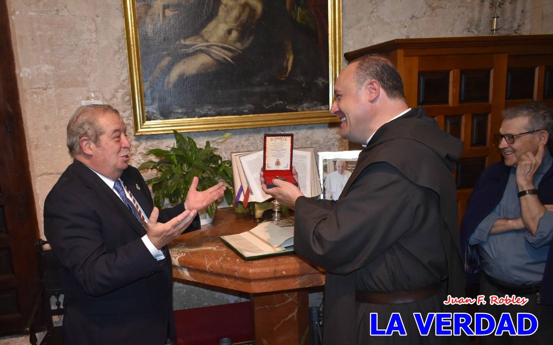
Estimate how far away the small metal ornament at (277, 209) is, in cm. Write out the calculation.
Opposite edges: (275, 199), (277, 221)
Actual size ≈ 16.4 cm
Size in pixels = √((277 - 275)² + (221 - 199)²) = 22 px
Focal length ≈ 420 px
Depth = focal length · actual size / size in pixels = 420 · 16.4 / 22 = 313.1 cm
